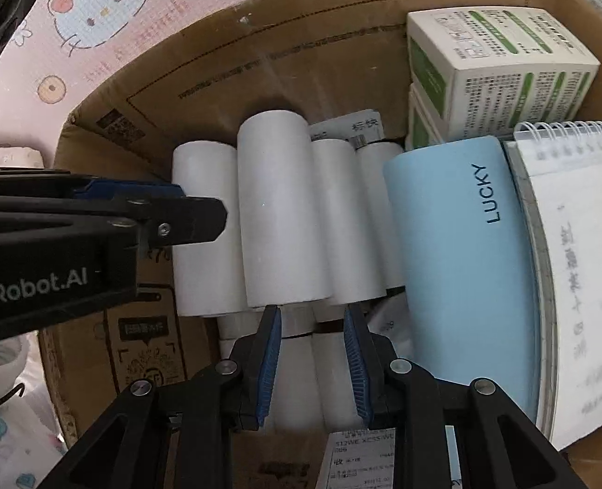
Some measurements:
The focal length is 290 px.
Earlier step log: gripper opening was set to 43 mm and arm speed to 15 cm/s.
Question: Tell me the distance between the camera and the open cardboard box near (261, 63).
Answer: 13 centimeters

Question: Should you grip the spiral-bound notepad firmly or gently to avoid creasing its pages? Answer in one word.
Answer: Gently

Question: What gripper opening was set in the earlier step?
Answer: The gripper opening was set to 43 mm.

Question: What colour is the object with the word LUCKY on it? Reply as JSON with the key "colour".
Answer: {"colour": "light blue"}

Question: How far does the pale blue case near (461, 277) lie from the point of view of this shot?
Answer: 10 centimeters

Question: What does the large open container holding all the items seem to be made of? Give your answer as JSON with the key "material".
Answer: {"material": "cardboard"}

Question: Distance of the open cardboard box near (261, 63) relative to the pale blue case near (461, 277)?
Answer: 14 centimeters

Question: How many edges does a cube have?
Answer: Twelve edges

